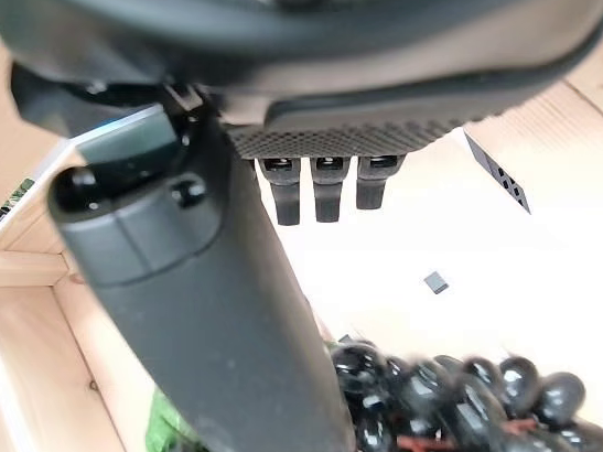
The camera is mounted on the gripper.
Please report the distance between the lens and the spot at pixel (330, 447). Measure in centimeters. Digits only.
=> 9.3
Along the viewing direction, how far away is the spot at pixel (574, 417) (centimeters)? Digits only.
=> 13.9
quick q: the spot at pixel (15, 70) under 11 cm from the cam? True or false?
=> True
Estimate the camera's range to the spot at pixel (36, 70). Measure in centimeters. Digits only.
=> 5.0
